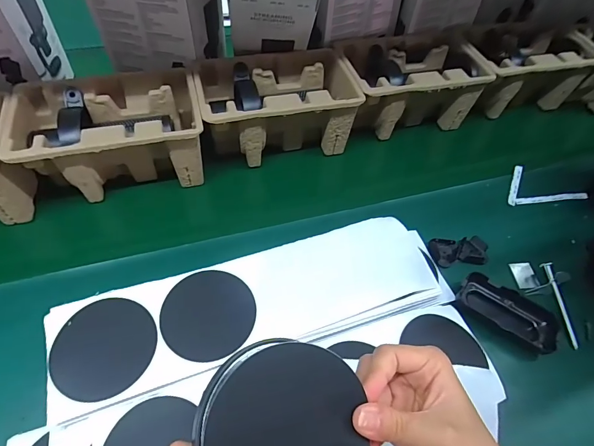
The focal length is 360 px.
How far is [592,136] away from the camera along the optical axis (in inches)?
27.05

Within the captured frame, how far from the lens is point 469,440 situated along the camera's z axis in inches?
8.57

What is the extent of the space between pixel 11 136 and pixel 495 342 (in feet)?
2.008

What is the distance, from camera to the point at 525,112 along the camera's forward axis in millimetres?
727

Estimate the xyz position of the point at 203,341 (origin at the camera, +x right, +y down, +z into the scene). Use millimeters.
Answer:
(-93, 117, 358)

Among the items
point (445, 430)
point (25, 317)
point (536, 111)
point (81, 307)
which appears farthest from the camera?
point (536, 111)

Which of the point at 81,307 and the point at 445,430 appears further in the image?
the point at 81,307

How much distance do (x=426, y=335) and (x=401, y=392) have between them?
0.146m

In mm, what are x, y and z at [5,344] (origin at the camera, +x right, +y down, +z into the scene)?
(-311, 129, 387)

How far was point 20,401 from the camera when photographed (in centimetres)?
35.8

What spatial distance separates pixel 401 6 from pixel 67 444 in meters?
0.749

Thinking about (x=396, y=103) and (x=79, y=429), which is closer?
(x=79, y=429)

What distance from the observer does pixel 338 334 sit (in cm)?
38.8

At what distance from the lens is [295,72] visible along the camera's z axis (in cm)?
58.8

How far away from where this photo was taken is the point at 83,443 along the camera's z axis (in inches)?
12.27

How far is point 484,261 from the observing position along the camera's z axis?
471mm

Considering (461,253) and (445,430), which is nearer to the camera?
(445,430)

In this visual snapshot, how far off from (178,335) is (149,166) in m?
0.262

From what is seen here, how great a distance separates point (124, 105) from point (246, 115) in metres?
0.186

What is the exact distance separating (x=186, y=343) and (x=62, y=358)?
0.370 ft

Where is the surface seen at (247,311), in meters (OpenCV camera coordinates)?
(-0.052, 0.091, 0.376)

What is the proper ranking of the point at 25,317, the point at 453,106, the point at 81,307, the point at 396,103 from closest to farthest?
the point at 81,307 < the point at 25,317 < the point at 396,103 < the point at 453,106

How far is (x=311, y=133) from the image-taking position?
580mm
